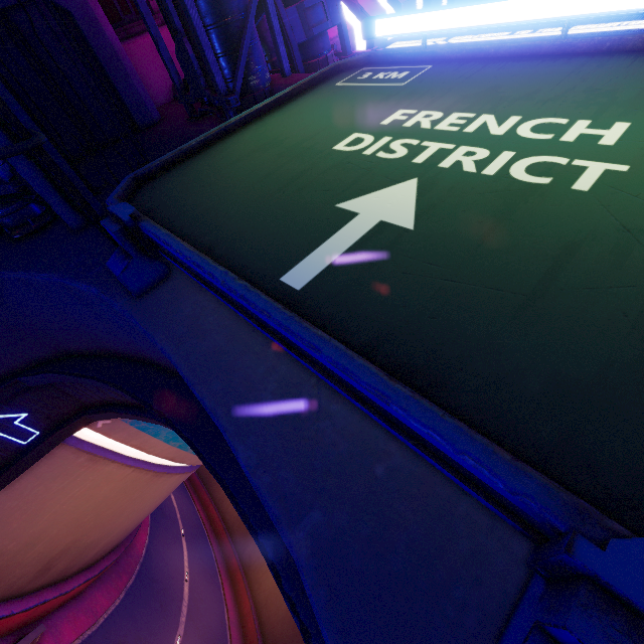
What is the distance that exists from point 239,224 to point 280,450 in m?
2.27

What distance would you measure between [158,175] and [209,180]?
1.20 metres

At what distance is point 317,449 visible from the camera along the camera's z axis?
7.70 ft

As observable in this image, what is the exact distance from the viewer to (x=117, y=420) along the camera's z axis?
34.8 ft

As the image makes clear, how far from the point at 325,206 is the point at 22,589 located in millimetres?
19046

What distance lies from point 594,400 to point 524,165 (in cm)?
230

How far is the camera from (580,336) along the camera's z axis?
174 cm

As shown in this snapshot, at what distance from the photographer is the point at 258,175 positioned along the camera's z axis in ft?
13.4

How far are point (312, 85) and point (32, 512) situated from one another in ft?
49.9

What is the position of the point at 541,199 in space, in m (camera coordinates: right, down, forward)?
(1.73, -0.96, 2.53)

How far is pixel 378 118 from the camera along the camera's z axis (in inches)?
172

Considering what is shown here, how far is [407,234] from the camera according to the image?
104 inches

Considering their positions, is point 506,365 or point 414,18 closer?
point 506,365

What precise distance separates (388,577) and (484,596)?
484 mm

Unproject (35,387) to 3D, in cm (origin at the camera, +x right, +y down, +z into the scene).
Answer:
(-742, 171, 834)

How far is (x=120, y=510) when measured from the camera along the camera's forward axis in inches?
580

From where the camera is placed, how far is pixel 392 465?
216 cm

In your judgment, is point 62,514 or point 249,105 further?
point 62,514

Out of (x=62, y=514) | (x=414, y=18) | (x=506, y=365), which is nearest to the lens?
(x=506, y=365)

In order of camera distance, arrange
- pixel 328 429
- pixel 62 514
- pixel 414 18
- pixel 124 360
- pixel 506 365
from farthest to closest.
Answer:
1. pixel 62 514
2. pixel 124 360
3. pixel 414 18
4. pixel 328 429
5. pixel 506 365

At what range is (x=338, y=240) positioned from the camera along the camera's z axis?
2.80 metres

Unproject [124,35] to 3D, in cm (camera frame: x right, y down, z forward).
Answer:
(-878, -1272, 1430)

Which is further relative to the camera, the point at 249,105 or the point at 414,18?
the point at 249,105
